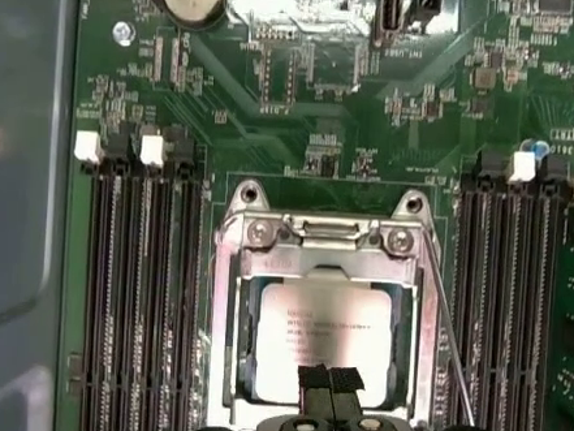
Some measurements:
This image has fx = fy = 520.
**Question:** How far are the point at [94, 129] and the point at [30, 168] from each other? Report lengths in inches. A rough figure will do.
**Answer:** About 1 in

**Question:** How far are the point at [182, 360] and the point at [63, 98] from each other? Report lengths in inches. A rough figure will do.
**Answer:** About 4 in

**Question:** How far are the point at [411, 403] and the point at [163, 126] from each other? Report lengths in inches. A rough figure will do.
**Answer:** About 5 in

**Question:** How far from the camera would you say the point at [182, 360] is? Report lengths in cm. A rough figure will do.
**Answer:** About 18 cm

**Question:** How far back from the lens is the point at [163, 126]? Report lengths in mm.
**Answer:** About 175 mm

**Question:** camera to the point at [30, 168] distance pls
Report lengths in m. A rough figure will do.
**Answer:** About 0.16 m

